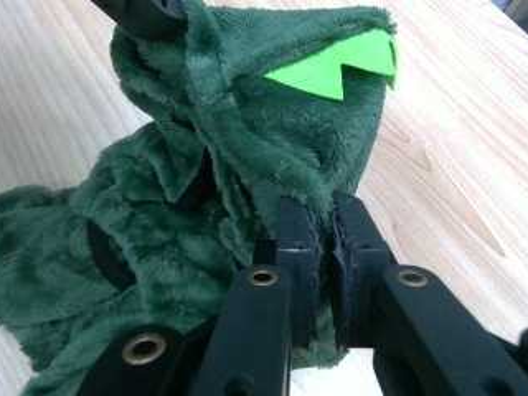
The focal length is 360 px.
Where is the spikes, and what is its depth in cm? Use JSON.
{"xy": [337, 66], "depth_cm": 9.2}
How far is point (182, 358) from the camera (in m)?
0.056
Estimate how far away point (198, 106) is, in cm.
9.6
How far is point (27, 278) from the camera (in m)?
0.160
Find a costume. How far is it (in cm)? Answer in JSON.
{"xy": [119, 248], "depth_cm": 17.2}
